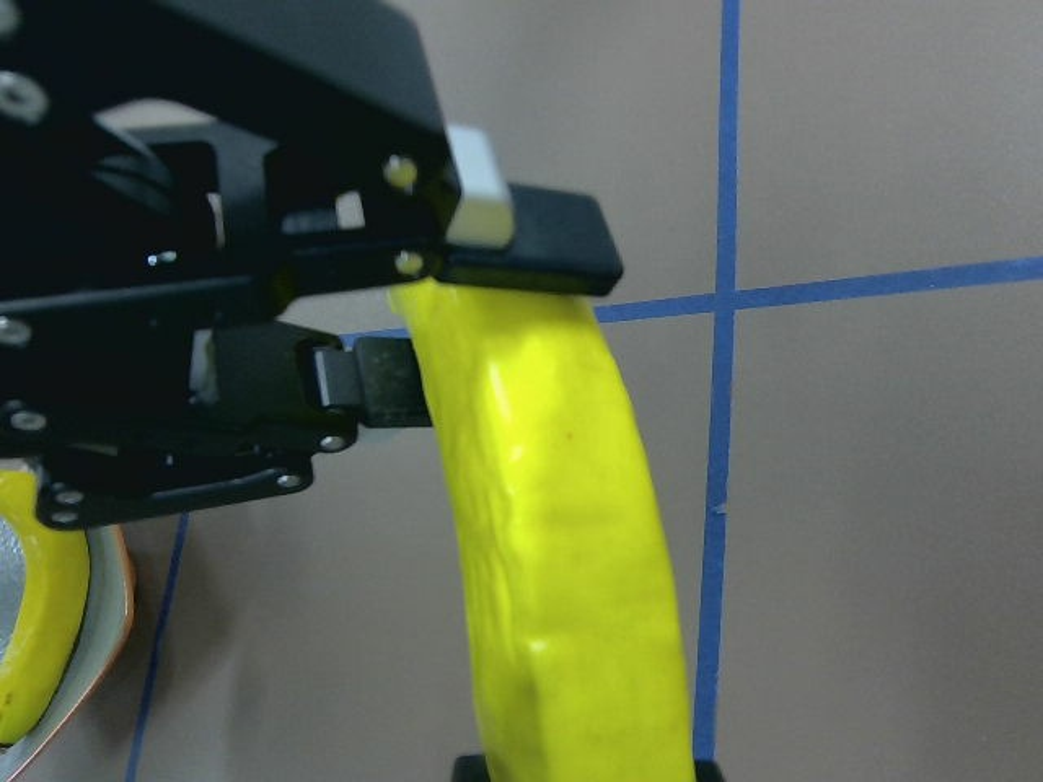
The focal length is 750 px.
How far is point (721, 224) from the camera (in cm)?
39.0
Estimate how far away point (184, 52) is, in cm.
8.7
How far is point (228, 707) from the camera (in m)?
0.49
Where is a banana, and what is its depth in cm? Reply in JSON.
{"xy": [574, 628], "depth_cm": 11.6}
